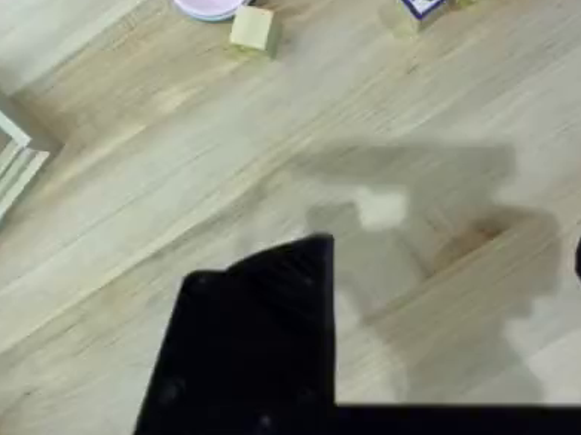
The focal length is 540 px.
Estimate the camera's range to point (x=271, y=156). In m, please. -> I'd estimate 0.448 m.
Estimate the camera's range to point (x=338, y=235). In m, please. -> I'd estimate 0.435 m.
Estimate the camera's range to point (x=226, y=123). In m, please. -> I'd estimate 0.457 m.
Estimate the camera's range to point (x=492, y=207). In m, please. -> I'd estimate 0.411 m.
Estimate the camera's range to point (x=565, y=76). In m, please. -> I'd estimate 0.402 m.
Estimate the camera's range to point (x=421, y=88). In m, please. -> I'd estimate 0.424 m.
